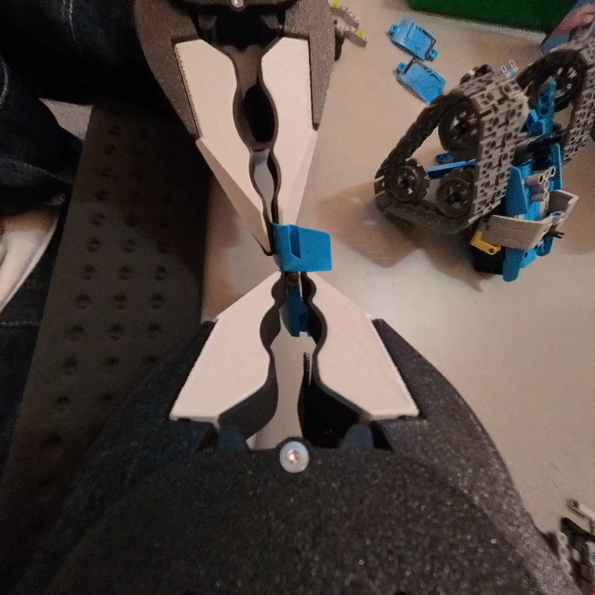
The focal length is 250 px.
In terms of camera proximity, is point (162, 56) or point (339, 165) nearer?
point (162, 56)

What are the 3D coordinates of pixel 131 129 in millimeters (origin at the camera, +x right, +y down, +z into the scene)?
(-141, -143, 212)

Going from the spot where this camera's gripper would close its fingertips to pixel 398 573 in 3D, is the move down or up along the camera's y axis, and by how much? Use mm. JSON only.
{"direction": "down", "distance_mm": 57}

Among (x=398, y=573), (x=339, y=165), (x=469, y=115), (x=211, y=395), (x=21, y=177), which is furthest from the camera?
(x=339, y=165)

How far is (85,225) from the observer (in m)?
0.184

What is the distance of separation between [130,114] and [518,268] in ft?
1.185

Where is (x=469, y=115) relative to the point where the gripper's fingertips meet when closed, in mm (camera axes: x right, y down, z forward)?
(115, -105, 13)

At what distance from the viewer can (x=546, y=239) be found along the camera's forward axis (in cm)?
23.2

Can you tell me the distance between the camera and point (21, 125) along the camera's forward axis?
20.6 centimetres

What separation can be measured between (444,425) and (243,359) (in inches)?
2.25

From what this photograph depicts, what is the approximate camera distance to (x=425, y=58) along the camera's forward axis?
1.085 ft

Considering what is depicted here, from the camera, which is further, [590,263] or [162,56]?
[590,263]

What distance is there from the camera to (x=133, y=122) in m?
0.214

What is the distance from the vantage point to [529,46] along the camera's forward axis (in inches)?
14.95

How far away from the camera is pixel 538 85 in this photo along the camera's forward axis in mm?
211

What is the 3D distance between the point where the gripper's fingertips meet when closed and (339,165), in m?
0.171

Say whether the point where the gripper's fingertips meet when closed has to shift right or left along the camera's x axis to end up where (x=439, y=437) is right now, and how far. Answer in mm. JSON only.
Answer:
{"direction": "right", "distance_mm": 34}

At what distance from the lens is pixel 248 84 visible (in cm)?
14.4

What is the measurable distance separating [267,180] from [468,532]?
0.854ft

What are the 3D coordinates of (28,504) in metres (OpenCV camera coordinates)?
(-0.146, 0.113, 0.135)

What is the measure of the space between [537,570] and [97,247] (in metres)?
0.245

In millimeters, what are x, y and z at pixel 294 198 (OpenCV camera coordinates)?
(-2, -53, 134)

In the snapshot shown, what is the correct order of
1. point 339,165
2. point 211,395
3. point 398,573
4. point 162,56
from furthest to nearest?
1. point 339,165
2. point 162,56
3. point 211,395
4. point 398,573

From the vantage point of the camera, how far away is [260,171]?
0.246 m

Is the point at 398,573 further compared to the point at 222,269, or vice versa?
the point at 222,269

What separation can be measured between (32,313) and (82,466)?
0.150 m

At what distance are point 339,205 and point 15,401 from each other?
0.331 metres
